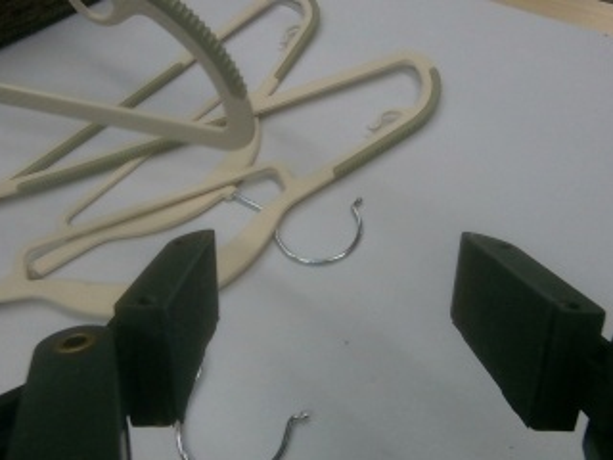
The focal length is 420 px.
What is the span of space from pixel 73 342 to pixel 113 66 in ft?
1.055

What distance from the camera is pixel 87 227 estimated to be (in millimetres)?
230

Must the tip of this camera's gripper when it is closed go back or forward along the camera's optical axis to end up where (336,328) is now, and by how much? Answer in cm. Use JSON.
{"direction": "forward", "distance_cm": 7.8}

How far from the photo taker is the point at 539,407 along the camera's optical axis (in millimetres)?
73

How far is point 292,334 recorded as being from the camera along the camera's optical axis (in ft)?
0.623

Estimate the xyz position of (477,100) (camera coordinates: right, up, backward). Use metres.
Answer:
(0.113, 0.086, -0.277)

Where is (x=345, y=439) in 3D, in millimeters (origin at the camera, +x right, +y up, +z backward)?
(15, -83, -163)

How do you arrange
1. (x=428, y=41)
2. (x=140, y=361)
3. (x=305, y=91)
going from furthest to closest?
(x=428, y=41), (x=305, y=91), (x=140, y=361)

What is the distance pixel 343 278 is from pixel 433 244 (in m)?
0.051

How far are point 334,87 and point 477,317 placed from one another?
0.233m

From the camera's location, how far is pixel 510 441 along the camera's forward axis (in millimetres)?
161

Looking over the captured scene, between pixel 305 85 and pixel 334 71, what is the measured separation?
0.091ft

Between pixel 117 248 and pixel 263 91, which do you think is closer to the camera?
pixel 117 248

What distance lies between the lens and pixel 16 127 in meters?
0.289

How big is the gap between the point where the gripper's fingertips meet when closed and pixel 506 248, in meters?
0.043

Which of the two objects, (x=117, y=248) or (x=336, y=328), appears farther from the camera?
(x=117, y=248)

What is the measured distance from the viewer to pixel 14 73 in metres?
0.330

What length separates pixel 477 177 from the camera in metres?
0.238

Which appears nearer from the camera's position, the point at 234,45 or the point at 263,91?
the point at 263,91

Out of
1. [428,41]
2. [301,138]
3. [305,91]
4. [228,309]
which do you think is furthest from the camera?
[428,41]

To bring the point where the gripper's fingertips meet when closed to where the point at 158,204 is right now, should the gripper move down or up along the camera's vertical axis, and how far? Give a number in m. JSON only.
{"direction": "up", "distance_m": 0.023}

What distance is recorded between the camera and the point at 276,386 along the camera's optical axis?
177 mm

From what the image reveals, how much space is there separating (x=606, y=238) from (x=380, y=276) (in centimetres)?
11.6

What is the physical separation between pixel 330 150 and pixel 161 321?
0.204m

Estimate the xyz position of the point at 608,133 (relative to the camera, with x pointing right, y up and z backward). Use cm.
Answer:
(18.1, 5.8, -25.2)

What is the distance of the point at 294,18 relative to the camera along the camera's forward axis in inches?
13.89

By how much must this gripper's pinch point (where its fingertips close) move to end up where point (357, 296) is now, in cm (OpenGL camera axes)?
(1.8, -2.3, -8.7)
